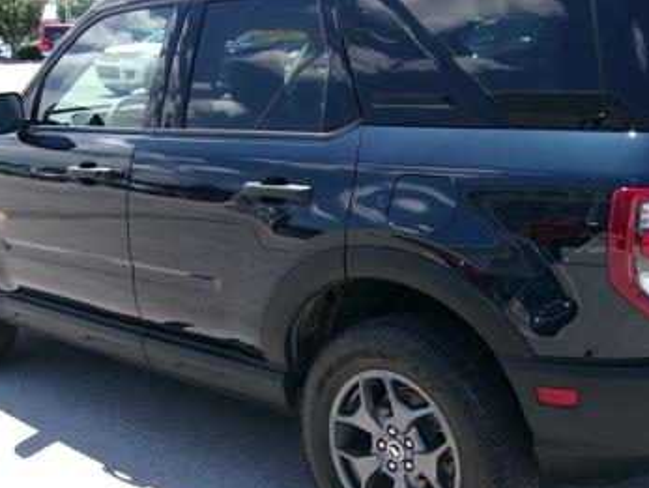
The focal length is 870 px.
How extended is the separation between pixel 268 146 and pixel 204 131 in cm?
36

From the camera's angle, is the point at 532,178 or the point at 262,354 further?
the point at 262,354

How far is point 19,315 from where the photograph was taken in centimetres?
417

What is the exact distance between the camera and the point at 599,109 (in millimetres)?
2300

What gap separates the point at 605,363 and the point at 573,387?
0.11m

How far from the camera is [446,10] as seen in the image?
8.61ft

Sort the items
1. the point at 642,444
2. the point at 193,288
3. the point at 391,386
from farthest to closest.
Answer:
the point at 193,288, the point at 391,386, the point at 642,444

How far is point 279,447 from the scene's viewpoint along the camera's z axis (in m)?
3.73

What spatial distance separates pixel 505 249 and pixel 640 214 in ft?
1.22

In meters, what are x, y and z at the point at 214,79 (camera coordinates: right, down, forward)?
(-0.41, -0.61, 3.29)

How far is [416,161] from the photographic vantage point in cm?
254

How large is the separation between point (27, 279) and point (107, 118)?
35.1 inches

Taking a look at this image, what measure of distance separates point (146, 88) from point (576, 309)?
2029 millimetres

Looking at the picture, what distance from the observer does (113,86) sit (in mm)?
3792

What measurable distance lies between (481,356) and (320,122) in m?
0.94

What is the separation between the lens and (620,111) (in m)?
2.27

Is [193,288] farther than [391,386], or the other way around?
[193,288]

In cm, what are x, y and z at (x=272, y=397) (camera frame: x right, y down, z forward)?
(-18, 55, 310)

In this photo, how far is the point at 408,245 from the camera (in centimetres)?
253

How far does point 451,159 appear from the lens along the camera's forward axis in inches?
97.3

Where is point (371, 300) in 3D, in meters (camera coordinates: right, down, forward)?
(0.16, 0.19, 2.95)

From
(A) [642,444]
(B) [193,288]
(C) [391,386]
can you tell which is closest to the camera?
(A) [642,444]
